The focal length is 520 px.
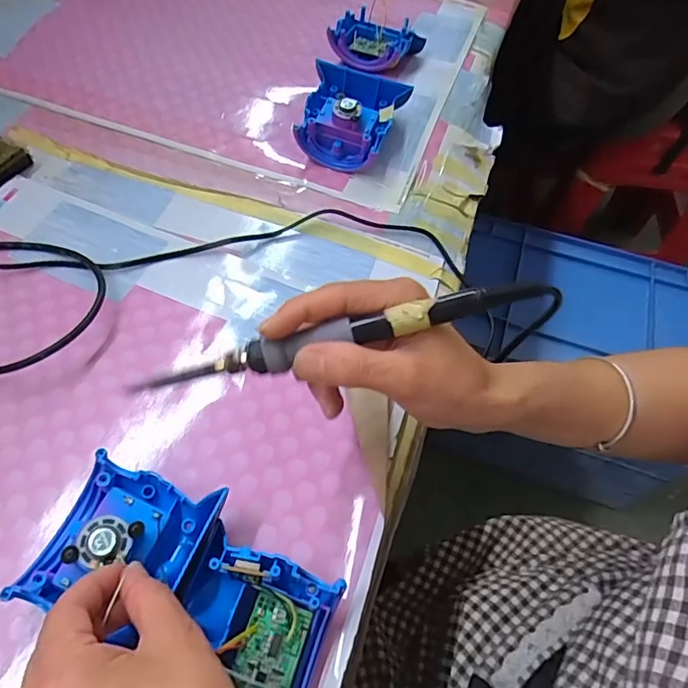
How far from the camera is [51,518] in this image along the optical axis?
310 mm

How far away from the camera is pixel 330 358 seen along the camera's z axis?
0.807 feet

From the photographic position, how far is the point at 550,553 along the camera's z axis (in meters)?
0.469

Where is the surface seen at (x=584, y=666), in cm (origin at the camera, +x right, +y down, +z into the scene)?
(14.1, 18.9, 32.2)

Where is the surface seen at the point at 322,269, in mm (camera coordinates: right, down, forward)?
(-18, -61, 418)

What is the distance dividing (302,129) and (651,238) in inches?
52.45

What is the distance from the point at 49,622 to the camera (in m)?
0.210

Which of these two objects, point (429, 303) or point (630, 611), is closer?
point (429, 303)

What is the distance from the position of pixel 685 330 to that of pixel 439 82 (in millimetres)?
667

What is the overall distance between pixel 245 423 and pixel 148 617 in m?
0.139

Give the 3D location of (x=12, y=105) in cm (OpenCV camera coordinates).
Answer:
(-33.7, -24.1, 50.1)

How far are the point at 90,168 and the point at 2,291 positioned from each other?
0.480ft

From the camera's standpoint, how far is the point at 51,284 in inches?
15.50

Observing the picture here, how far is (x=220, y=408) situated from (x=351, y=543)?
120 millimetres

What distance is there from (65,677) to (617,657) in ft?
0.930

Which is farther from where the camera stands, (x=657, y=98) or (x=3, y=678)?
(x=657, y=98)

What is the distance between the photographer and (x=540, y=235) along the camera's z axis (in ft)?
3.079

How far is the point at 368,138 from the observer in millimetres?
459

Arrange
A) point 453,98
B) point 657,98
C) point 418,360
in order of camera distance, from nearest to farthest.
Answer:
point 418,360
point 453,98
point 657,98

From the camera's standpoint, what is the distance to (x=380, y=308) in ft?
0.854

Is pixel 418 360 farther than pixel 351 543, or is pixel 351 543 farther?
pixel 351 543

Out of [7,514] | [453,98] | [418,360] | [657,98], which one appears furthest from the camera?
[657,98]

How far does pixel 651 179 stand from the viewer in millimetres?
1045
